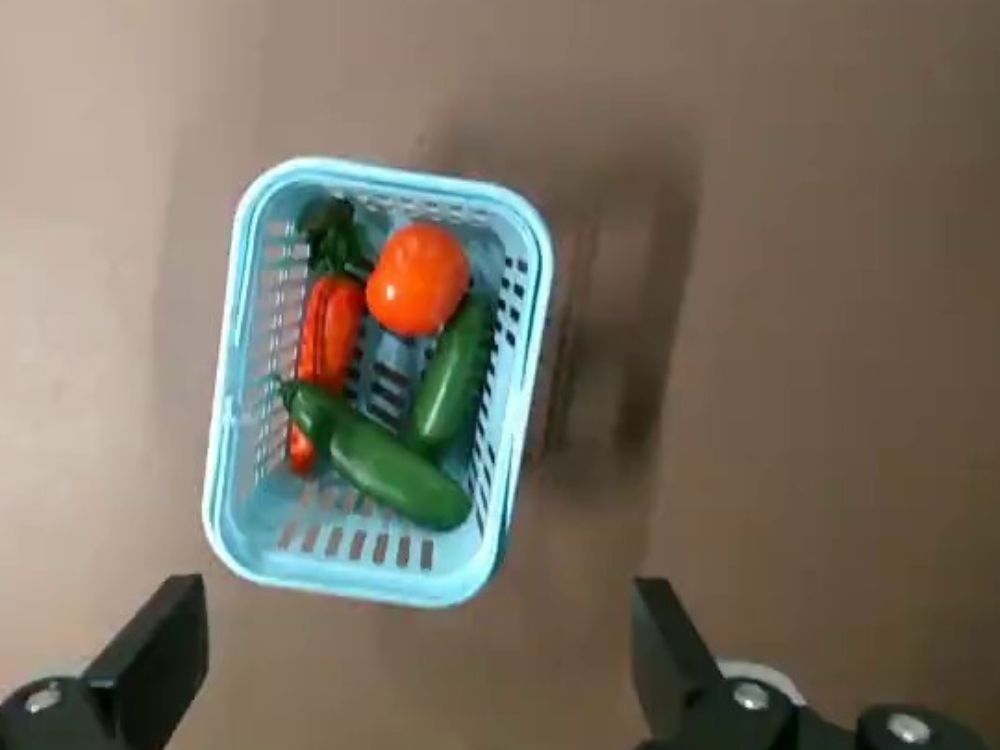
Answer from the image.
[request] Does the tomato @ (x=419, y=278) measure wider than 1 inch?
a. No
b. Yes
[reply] b. Yes
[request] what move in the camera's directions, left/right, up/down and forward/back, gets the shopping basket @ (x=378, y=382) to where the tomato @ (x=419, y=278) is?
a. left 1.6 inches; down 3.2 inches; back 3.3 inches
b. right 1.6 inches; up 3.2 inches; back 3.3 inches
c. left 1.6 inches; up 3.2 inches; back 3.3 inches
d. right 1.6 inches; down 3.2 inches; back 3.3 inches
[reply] b. right 1.6 inches; up 3.2 inches; back 3.3 inches
